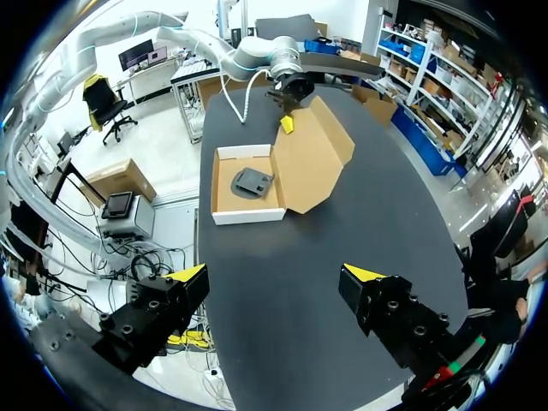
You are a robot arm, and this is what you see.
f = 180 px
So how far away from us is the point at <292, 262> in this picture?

0.335 m

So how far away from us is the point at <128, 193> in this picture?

0.879 m

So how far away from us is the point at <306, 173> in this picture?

0.331 m

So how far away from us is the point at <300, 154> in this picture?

0.355 m

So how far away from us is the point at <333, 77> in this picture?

2.309 m

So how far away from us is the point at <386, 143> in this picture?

0.557 m

